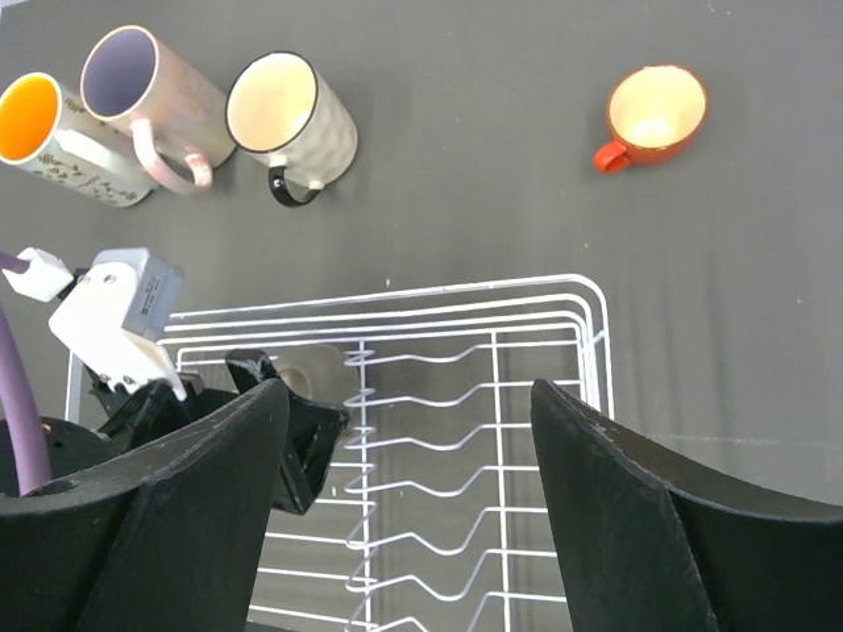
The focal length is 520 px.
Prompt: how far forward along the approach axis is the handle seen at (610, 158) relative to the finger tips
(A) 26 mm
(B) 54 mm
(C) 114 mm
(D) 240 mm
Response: D

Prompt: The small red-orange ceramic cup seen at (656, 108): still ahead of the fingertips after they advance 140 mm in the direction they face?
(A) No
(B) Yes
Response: B

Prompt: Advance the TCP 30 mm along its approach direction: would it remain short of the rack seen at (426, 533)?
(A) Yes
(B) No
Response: A

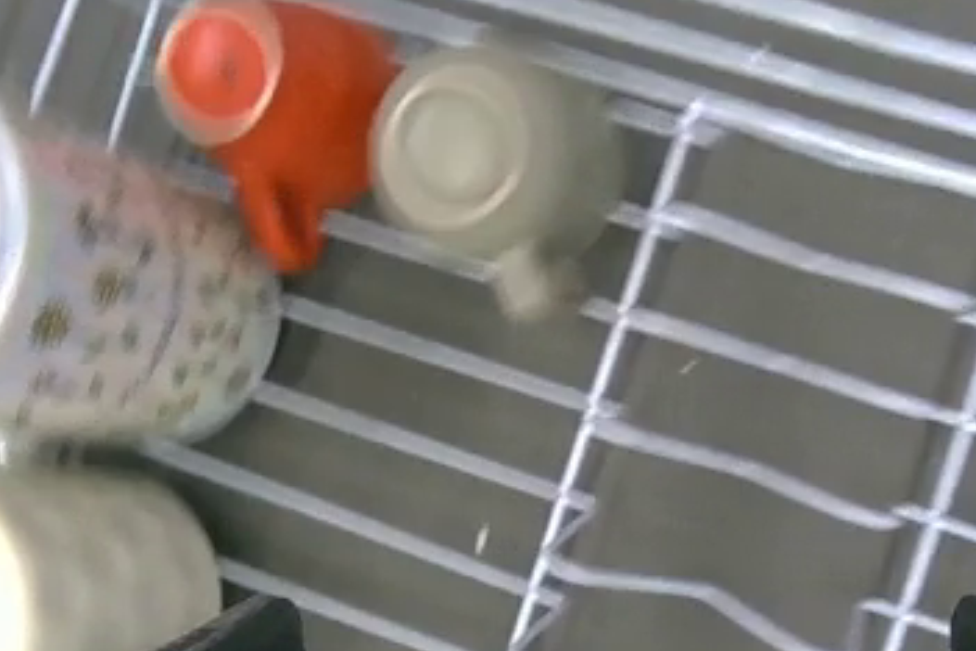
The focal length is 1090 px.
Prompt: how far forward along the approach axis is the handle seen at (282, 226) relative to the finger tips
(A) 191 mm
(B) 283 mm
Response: A

